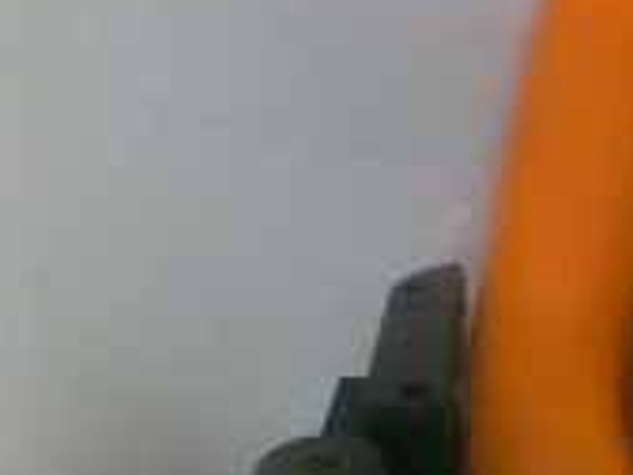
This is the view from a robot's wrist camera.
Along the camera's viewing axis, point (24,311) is 5.0 inches out.
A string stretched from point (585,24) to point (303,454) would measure 2.1 inches.
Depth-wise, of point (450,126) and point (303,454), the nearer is point (303,454).
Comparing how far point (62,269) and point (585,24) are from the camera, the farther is point (62,269).
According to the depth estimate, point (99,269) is 5.0 inches from the camera.
